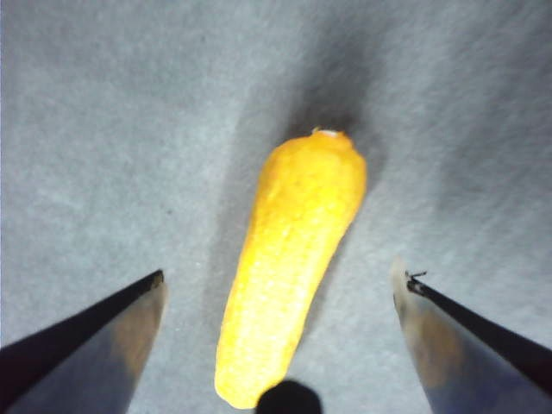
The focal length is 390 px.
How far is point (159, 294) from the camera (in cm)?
12.1
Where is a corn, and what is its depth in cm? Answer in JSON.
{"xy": [313, 177], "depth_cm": 14.5}
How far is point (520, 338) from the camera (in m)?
0.09
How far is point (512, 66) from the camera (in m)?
0.16
